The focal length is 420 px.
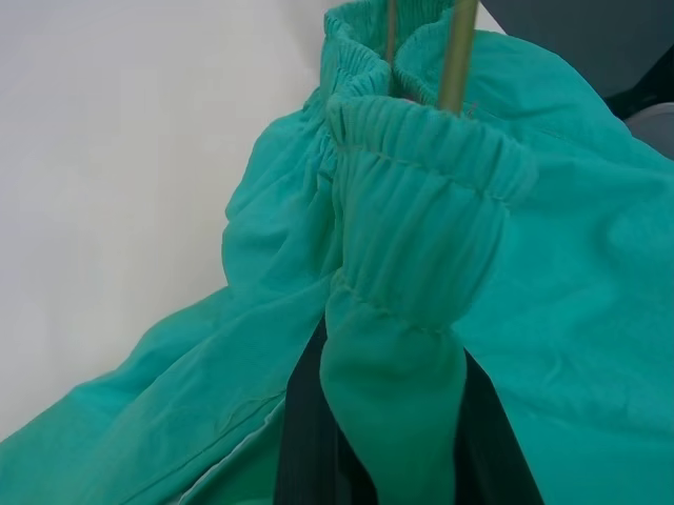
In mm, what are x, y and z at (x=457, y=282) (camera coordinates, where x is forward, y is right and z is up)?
(58, 17, -4)

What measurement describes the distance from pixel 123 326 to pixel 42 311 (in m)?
0.054

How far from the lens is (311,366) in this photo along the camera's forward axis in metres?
0.062

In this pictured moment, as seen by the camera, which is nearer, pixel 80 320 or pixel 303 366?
pixel 303 366

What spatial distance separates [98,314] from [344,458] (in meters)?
0.195

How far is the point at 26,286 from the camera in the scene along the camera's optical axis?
0.743ft

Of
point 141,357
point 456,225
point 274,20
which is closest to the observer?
point 456,225

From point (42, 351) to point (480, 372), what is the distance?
223 millimetres

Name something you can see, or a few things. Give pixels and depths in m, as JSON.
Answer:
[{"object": "gathered waistband", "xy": [421, 158], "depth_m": 0.058}]

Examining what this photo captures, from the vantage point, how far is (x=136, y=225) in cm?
23.1

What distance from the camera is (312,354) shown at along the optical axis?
6.3cm

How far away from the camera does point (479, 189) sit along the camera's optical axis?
0.056 metres

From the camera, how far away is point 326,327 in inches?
2.52

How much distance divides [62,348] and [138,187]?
0.319 ft

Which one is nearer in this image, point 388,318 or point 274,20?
point 388,318

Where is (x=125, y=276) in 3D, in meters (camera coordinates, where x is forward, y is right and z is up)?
(0.216, -0.111, -0.011)

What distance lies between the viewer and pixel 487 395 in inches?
2.38

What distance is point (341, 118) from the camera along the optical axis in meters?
0.069
